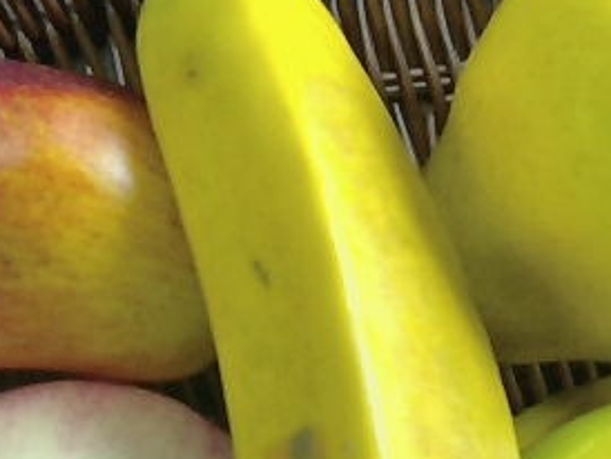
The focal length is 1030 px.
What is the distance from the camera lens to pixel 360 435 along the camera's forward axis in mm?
128

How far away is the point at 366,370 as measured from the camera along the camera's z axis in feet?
0.424

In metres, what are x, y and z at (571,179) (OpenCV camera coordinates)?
(0.041, -0.008, 0.158)

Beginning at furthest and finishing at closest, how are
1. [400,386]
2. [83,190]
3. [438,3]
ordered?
[438,3]
[83,190]
[400,386]

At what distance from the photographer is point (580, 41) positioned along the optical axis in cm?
15.8

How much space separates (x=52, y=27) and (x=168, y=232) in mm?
70

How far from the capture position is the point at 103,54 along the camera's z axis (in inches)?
8.57

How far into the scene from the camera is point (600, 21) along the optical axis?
157 millimetres

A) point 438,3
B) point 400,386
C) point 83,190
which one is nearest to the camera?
point 400,386

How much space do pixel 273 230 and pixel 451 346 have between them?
0.028 metres

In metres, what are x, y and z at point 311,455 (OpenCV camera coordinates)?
(0.001, 0.028, 0.132)

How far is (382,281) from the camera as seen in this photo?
13.4 centimetres

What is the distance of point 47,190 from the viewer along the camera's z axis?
165 millimetres

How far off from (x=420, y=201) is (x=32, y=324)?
6.7cm

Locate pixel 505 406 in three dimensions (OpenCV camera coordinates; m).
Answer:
(0.027, 0.024, 0.143)

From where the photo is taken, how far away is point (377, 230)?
13.8cm

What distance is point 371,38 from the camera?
0.218m

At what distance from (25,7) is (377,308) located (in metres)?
0.117

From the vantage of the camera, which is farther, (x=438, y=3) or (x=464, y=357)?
(x=438, y=3)

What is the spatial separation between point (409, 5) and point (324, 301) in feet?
0.340

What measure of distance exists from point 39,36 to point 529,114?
108 millimetres

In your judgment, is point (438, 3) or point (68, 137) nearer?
point (68, 137)
